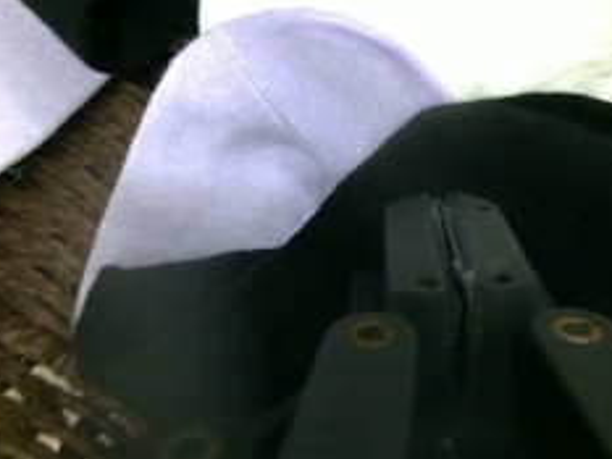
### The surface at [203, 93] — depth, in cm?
11 cm

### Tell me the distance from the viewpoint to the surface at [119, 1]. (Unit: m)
0.12 m

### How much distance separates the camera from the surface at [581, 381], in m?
0.06 m

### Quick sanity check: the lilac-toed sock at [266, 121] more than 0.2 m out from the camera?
nope

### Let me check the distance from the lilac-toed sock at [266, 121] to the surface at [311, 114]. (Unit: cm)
1 cm

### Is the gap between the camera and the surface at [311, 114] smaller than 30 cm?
yep

